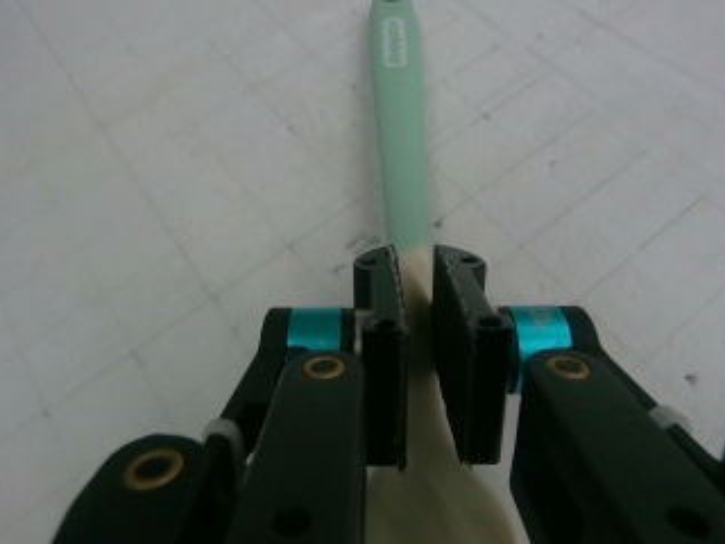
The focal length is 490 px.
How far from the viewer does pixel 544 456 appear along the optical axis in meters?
0.064

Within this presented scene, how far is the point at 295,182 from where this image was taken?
143mm

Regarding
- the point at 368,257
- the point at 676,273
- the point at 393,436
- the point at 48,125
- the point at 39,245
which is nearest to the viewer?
the point at 393,436

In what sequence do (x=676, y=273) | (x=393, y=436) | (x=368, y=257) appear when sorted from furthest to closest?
1. (x=676, y=273)
2. (x=368, y=257)
3. (x=393, y=436)

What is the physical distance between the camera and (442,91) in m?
0.154

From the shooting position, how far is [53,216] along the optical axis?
0.146 m

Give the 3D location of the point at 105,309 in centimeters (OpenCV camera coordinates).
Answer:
(-6.8, 1.0, 13.0)

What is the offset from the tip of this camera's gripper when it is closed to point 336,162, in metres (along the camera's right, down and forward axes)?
(-0.017, -0.039, 0.033)

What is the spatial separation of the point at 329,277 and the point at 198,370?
0.130ft

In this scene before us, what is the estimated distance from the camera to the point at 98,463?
0.113m

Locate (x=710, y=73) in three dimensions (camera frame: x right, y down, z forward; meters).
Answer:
(0.105, -0.060, 0.148)

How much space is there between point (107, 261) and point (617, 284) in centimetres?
13.5

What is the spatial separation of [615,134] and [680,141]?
1.8cm

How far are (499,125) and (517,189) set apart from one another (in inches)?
0.92

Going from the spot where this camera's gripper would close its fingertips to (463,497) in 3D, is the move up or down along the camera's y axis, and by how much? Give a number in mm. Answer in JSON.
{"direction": "down", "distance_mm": 33}

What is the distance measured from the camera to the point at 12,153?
16.0 cm

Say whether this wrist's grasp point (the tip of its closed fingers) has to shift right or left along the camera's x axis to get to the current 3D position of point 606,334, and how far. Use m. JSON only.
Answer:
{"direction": "right", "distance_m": 0.048}

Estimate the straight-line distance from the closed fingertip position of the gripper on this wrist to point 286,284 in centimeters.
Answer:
3.3

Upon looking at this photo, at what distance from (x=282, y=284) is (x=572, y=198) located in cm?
8.1

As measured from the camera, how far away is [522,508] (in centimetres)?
7.1

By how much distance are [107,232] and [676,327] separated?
15.1 centimetres

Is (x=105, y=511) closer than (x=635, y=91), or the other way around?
(x=105, y=511)

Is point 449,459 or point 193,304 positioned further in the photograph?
point 193,304

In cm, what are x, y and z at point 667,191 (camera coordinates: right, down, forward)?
(8.2, -2.2, 13.1)

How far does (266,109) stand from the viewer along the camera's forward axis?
0.516 ft

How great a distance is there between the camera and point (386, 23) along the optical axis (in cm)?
16.5

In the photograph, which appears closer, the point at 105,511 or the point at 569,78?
the point at 105,511
